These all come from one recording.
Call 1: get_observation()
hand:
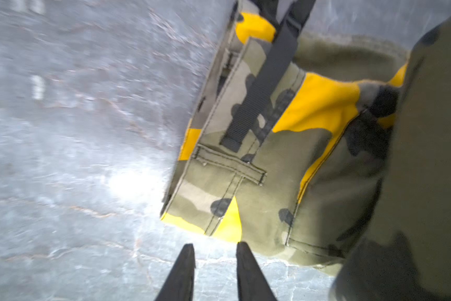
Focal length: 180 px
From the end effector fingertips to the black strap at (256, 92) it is 10.3 cm.
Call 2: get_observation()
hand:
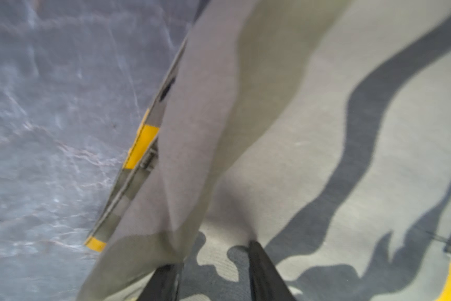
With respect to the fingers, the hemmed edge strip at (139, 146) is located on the left.
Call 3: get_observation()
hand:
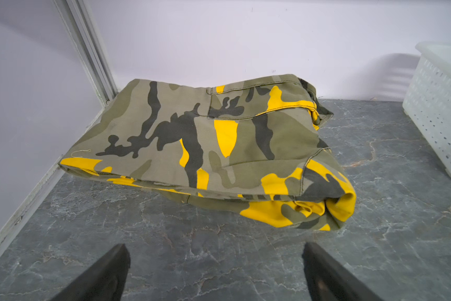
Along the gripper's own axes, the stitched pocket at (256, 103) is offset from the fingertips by 7.8 cm to the right, 2.8 cm up and 22.7 cm forward.
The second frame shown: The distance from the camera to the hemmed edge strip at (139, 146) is 9.6 cm.
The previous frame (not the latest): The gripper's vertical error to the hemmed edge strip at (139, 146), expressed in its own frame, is 4.8 cm up.
